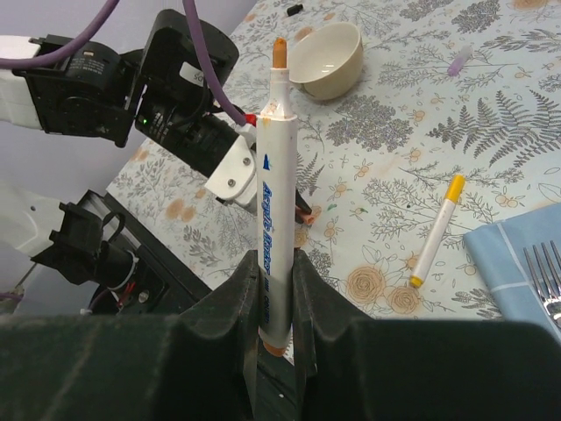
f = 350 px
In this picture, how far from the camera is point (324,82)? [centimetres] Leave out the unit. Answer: 45.7
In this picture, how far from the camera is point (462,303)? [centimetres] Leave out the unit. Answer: 30.0
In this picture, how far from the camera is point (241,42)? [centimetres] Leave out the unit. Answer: 76.2
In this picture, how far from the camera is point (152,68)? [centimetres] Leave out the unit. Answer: 28.0
